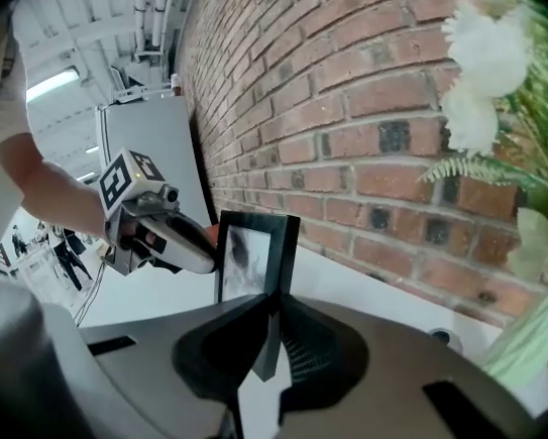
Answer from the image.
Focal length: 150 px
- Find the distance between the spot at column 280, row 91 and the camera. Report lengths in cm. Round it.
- 28 cm
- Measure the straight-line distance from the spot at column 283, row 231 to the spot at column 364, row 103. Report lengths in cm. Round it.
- 22 cm
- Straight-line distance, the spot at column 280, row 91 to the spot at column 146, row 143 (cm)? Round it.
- 84 cm
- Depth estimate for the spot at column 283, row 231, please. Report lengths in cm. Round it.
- 11 cm
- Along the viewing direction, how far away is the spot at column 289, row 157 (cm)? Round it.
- 33 cm
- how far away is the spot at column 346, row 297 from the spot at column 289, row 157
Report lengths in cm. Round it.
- 30 cm
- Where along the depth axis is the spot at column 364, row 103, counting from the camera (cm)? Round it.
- 17 cm
